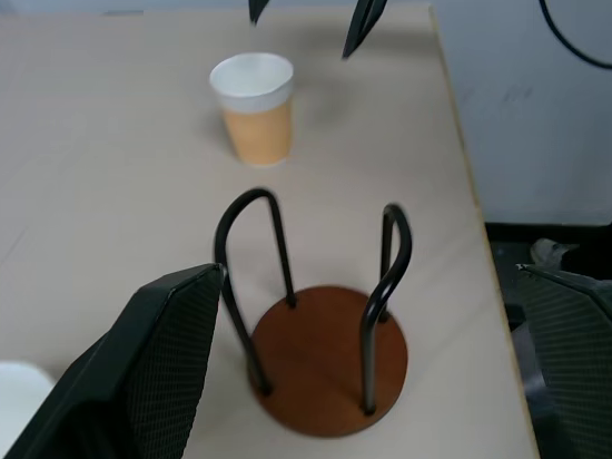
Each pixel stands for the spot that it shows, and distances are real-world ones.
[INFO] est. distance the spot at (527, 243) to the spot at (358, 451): 1.015 meters
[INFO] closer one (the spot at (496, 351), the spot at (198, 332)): The spot at (198, 332)
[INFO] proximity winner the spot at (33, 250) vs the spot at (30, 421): The spot at (30, 421)
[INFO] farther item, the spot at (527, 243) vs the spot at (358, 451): The spot at (527, 243)
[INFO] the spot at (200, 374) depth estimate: 0.088 meters
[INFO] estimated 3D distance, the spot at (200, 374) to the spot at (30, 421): 0.034 meters
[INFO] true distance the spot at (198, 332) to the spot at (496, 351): 0.248 meters
